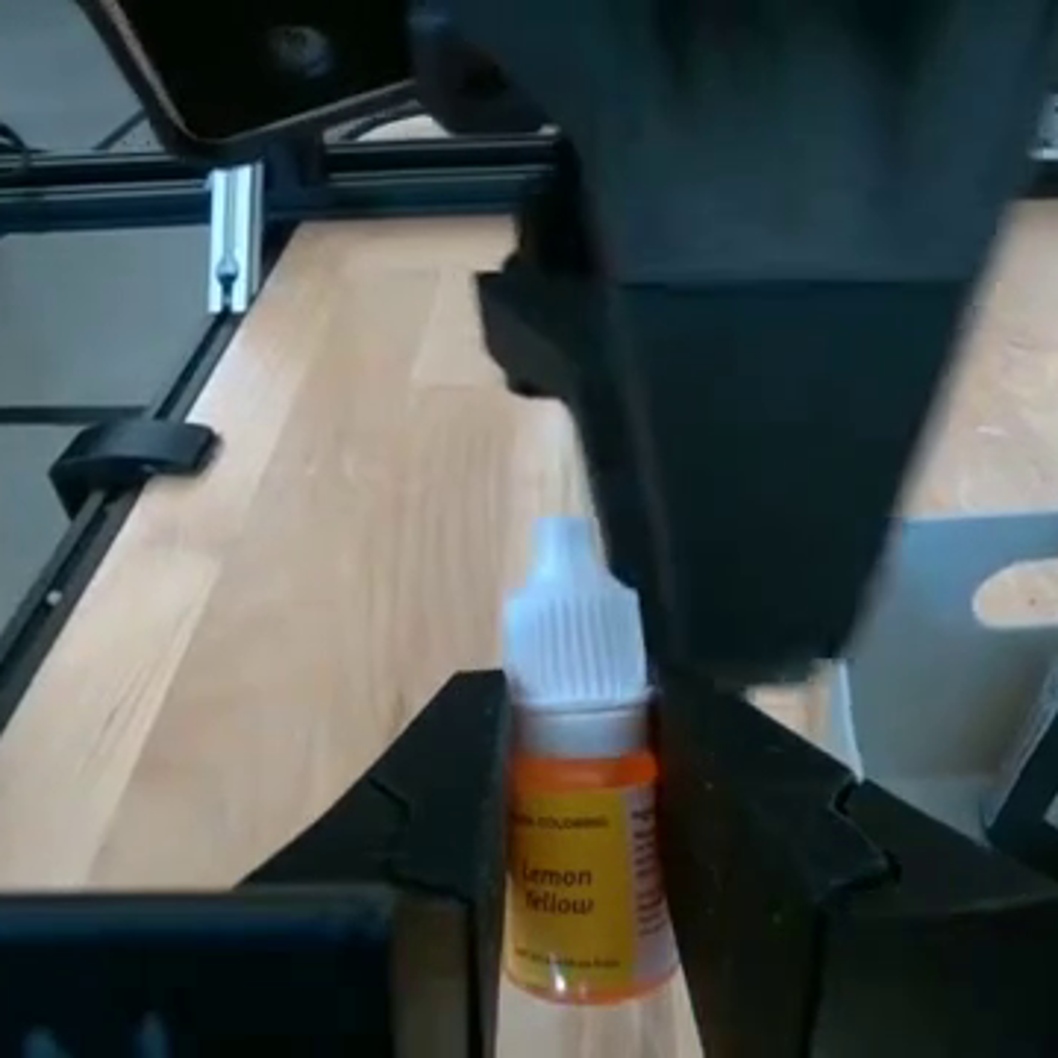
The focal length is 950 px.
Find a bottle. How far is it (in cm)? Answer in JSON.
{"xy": [586, 921], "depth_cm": 9.8}
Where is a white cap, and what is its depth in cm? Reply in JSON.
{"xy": [574, 612], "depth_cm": 10.3}
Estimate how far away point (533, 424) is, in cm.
37.1
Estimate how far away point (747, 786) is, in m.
0.074
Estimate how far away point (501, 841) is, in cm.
7.7
